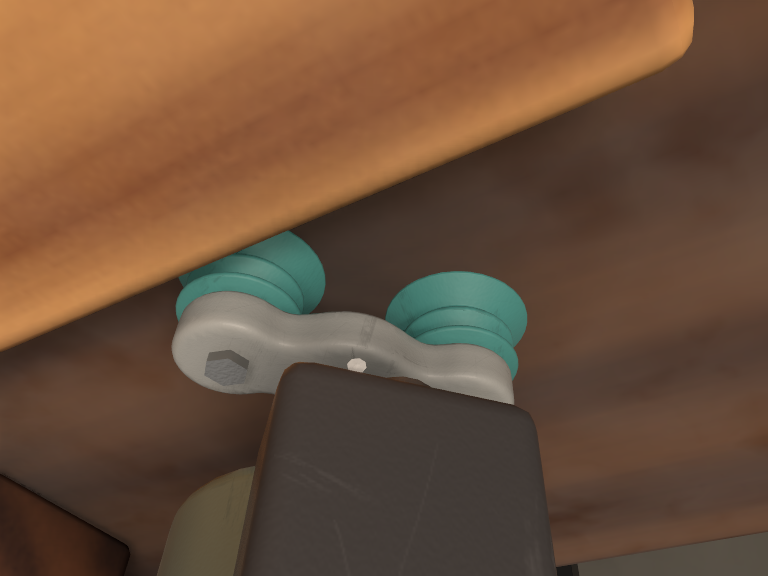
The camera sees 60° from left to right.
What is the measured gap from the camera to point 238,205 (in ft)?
0.346

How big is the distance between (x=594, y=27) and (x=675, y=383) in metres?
0.112

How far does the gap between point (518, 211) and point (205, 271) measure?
0.064 metres

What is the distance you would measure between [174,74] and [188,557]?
0.065m

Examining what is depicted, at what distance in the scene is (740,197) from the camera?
0.127m

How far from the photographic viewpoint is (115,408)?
0.186m

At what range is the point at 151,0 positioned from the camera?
83 millimetres

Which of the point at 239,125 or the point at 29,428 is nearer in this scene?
the point at 239,125

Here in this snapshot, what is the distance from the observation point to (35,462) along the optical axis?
210mm

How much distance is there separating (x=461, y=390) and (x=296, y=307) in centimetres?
3.7

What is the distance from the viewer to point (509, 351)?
14.0 cm

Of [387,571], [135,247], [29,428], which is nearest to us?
[387,571]

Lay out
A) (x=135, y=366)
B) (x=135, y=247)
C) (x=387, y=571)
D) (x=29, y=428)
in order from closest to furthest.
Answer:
(x=387, y=571) → (x=135, y=247) → (x=135, y=366) → (x=29, y=428)

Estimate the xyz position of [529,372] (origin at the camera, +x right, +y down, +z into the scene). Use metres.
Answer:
(0.037, 0.021, 0.167)

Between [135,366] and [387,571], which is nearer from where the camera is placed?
[387,571]

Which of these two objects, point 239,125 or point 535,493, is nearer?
point 535,493

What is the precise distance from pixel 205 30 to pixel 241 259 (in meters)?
0.055

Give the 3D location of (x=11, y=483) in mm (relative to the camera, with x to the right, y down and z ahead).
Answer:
(-121, 64, 216)

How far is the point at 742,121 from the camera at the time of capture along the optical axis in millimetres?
115

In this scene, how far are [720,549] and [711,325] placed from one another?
5.453ft

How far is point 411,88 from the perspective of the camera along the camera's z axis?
9.0cm

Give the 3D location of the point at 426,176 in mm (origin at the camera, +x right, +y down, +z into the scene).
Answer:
(8, -21, 126)

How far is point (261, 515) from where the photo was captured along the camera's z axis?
0.063 m
